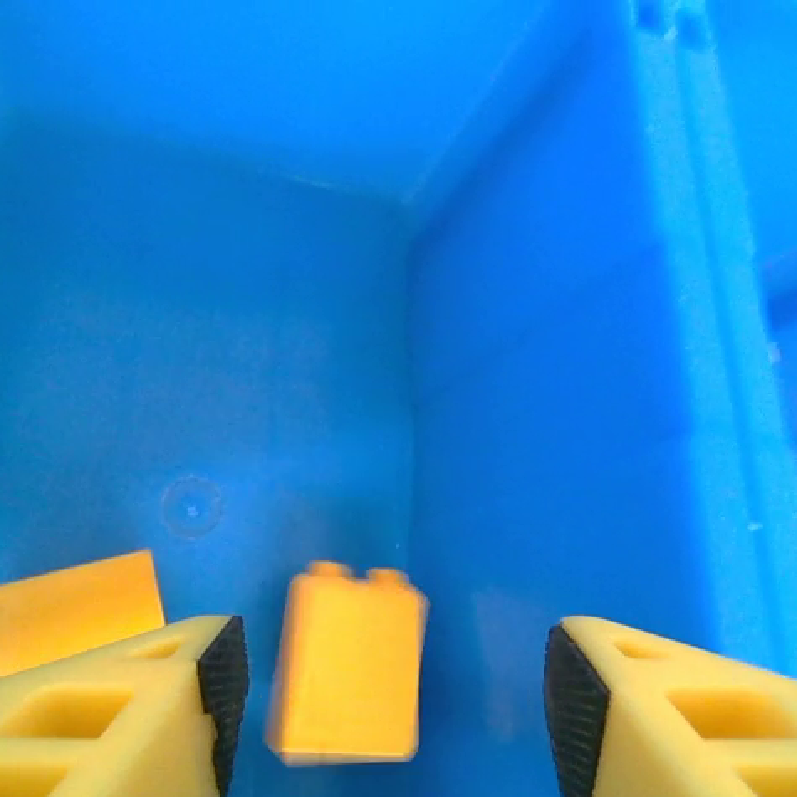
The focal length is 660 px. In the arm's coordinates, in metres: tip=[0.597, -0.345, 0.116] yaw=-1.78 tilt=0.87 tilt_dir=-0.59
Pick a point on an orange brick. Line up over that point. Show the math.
Orange brick: pixel (349, 663)
Going straight down, the gripper lands at: (294, 645)
Offset right in the picture ≈ 0.012 m
Offset up in the picture ≈ -0.004 m
Picture right, in the arm's axes = (cos(yaw), sin(yaw)) = (cos(-1.78), sin(-1.78)) = (-0.208, -0.978)
Picture up, in the arm's axes = (-sin(yaw), cos(yaw)) = (0.978, -0.208)
Move = offset right × picture right + offset up × picture up = 0.012 × (-0.208, -0.978) + (-0.004) × (0.978, -0.208) = (-0.006, -0.011) m
Target = tip + move = (0.597, -0.345) + (-0.006, -0.011) = (0.591, -0.356) m
Length of the move = √((-0.006)² + (-0.011)²) = 0.013 m
Already lined up (within 0.02 m)? 0.013 < 0.02, so yes
